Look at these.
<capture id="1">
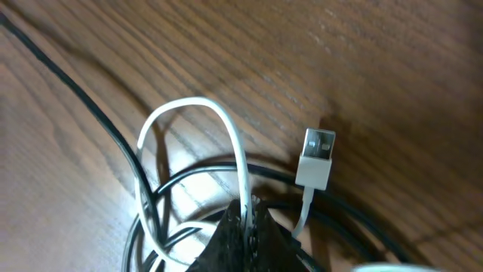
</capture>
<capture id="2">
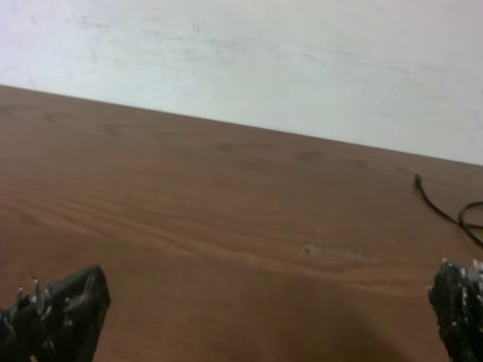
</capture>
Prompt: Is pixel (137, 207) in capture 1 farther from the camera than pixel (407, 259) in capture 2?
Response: nope

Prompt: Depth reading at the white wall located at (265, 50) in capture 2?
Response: roughly 0.552m

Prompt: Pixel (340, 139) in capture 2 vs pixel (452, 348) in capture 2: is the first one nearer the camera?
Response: nope

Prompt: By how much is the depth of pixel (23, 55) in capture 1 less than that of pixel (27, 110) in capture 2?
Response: 0.438m

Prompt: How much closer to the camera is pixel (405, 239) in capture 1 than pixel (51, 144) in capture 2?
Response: 0.389m

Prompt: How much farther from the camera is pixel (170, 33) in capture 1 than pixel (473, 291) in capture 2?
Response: 0.057m

